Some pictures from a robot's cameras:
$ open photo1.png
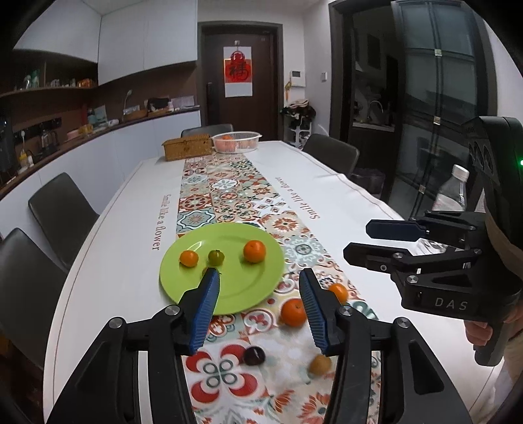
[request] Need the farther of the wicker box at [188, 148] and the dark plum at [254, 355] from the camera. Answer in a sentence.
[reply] The wicker box sits farther back.
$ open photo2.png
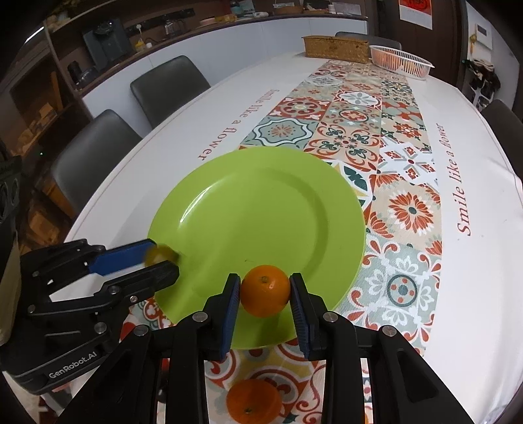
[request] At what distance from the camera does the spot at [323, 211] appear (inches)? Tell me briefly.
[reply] 7.2 inches from the camera.
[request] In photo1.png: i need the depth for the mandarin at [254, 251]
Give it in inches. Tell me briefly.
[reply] 13.2 inches from the camera.
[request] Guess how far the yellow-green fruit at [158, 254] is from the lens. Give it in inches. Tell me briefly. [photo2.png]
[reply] Roughly 5.0 inches.
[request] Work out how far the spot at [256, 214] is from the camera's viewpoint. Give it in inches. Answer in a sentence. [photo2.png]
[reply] That's 8.0 inches.
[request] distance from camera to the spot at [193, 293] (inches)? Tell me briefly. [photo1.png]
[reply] 3.7 inches.
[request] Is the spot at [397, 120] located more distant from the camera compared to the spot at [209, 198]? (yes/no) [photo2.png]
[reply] Yes.
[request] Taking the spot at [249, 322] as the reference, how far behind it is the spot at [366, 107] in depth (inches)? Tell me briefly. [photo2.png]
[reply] Looks like 6.4 inches.
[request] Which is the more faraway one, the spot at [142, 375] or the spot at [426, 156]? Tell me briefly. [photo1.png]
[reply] Farther: the spot at [426, 156]
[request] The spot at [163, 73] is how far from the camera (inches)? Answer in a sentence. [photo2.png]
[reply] The depth is 26.4 inches.
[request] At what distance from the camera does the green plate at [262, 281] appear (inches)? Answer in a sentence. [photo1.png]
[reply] I'd estimate 12.1 inches.
